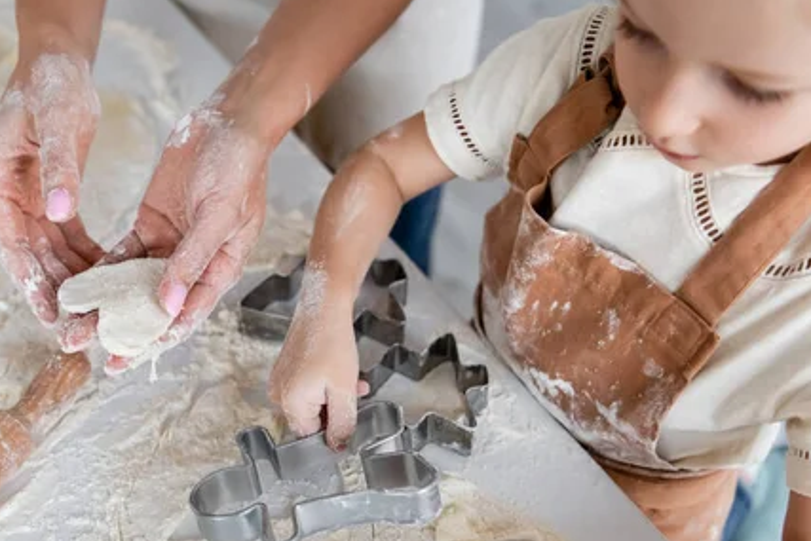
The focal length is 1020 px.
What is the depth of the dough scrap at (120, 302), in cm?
83.7
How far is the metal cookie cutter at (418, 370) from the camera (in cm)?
85.5
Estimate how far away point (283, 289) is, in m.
0.93
